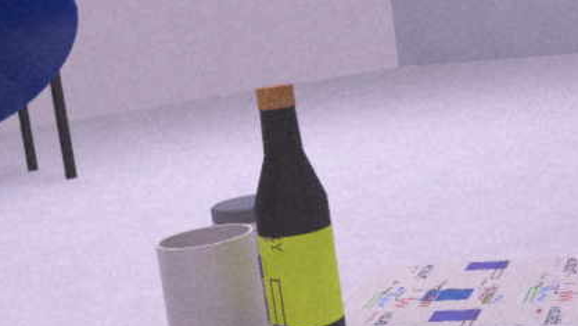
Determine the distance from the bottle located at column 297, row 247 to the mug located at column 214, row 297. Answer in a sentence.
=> The distance separating the bottle located at column 297, row 247 and the mug located at column 214, row 297 is roughly 4.1 in.
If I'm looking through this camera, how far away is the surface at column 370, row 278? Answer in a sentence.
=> The camera's distance to the surface at column 370, row 278 comes out to 38.5 in.
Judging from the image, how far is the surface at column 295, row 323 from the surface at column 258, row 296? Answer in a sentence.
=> The surface at column 295, row 323 and the surface at column 258, row 296 are 3.5 in apart.
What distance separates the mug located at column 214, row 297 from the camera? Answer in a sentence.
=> The z-distance from the camera to the mug located at column 214, row 297 is 30.4 in.
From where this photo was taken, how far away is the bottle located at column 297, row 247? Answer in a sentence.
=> The camera is separated from the bottle located at column 297, row 247 by 27.8 in.
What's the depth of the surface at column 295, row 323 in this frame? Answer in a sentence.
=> The camera's distance to the surface at column 295, row 323 comes out to 28.2 in.
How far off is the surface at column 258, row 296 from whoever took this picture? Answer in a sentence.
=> The surface at column 258, row 296 is at a depth of 31.4 in.
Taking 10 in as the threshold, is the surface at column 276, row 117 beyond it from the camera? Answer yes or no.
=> Yes
